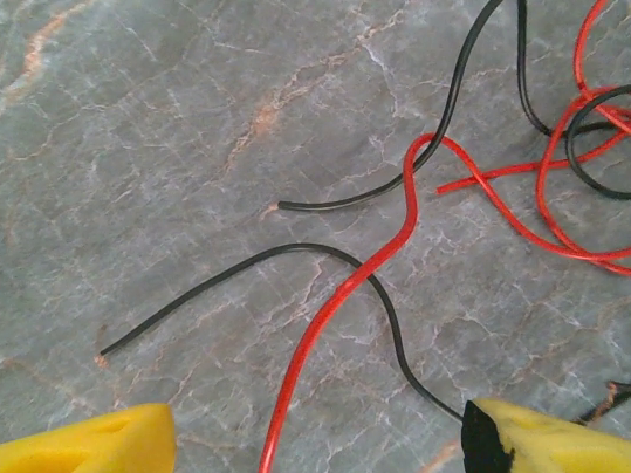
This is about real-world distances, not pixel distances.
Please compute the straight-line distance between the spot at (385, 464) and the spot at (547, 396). Around 7.6 cm.
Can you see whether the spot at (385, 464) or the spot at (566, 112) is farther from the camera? The spot at (566, 112).
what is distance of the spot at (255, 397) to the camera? Around 19.1 cm.
